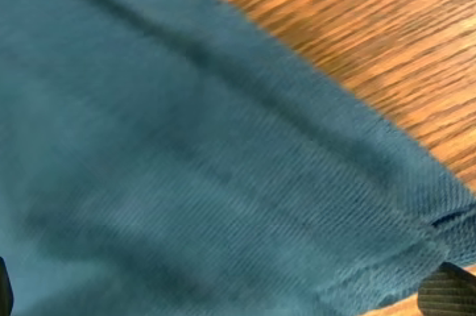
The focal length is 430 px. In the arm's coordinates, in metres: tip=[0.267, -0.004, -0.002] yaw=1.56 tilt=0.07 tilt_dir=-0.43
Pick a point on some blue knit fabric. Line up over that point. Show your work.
Blue knit fabric: at (65, 124)
Where the gripper would land: (224, 255)
Gap right in the picture ≈ -0.033 m
Gap up in the picture ≈ 0.034 m
Picture right, in the arm's axes = (cos(yaw), sin(yaw)) = (cos(1.56), sin(1.56)) = (0.011, 1.000)
Picture up, in the arm's axes = (-sin(yaw), cos(yaw)) = (-1.000, 0.011)
Move = gap right × picture right + gap up × picture up = -0.033 × (0.011, 1.000) + 0.034 × (-1.000, 0.011) = (-0.034, -0.033) m
Target = tip + move = (0.267, -0.004) + (-0.034, -0.033) = (0.233, -0.037) m
Length of the move = √((-0.034)² + (-0.033)²) = 0.047 m
Lined up before moving (within 0.02 m)? 0.047 ≥ 0.02, so no
